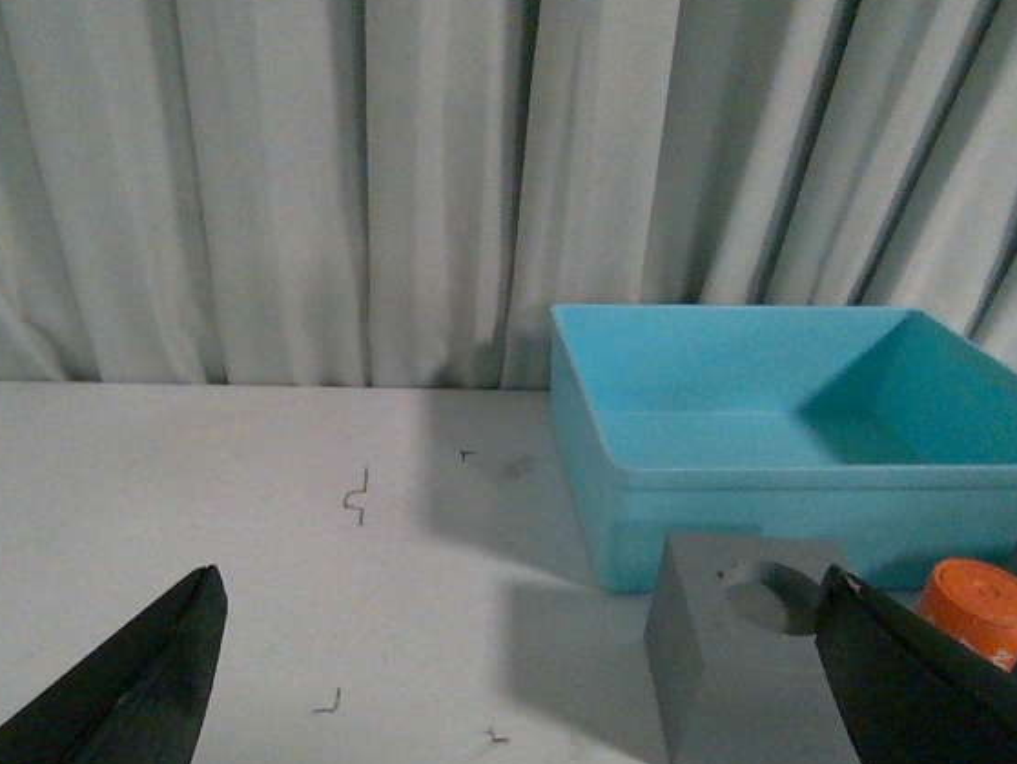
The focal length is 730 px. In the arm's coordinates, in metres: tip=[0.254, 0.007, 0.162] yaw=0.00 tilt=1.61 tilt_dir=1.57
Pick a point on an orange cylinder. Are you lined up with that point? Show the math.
Orange cylinder: pixel (972, 600)
Spot straight below the gripper: below the image
Offset right in the image ≈ 0.255 m
Offset up in the image ≈ 0.187 m
Image right, in the arm's axes = (cos(yaw), sin(yaw)) = (cos(0.00), sin(0.00)) = (1.000, 0.000)
Image up, in the arm's axes = (-sin(yaw), cos(yaw)) = (0.000, 1.000)
Move = offset right × image right + offset up × image up = 0.255 × (1.000, 0.000) + 0.187 × (0.000, 1.000) = (0.255, 0.187) m
New position = tip + move = (0.254, 0.007) + (0.255, 0.187) = (0.509, 0.194) m
Length of the move = √(0.255² + 0.187²) = 0.316 m
Lined up (within 0.02 m)? 0.316 ≥ 0.02, so no
